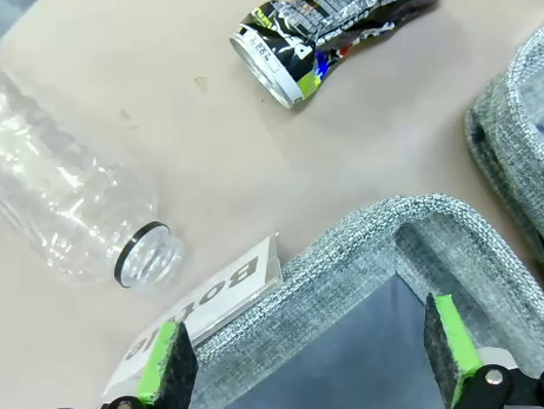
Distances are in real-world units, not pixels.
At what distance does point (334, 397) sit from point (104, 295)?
6.47 inches

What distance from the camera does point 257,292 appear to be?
7.02 inches

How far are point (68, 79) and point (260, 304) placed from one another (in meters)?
0.240

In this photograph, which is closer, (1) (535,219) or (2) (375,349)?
(1) (535,219)

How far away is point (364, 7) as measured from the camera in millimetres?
212

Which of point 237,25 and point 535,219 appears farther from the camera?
point 237,25

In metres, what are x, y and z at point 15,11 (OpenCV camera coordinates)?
(-1.054, -0.789, 1.406)

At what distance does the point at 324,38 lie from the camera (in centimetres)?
21.4

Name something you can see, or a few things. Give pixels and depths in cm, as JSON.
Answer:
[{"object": "Bottle basket", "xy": [424, 228], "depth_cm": 18.4}, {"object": "black can", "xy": [342, 12], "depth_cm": 21.3}]

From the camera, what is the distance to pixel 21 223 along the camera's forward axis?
0.221 m

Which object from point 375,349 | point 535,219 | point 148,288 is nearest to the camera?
point 535,219

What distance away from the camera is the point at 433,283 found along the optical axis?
22.3cm

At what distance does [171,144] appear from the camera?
0.896 ft

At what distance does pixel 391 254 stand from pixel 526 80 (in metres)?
0.118

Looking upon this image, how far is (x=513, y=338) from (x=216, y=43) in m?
0.253

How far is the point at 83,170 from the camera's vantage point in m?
0.215

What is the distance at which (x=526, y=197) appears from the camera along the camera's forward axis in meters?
0.169

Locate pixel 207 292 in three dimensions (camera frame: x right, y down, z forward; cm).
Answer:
(-3.5, 4.9, 23.0)
